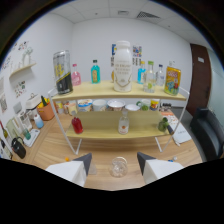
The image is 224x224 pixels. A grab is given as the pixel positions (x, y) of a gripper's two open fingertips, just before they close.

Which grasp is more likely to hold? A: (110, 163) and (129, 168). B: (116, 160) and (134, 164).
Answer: A

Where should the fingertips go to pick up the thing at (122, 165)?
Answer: [[108, 166], [129, 167]]

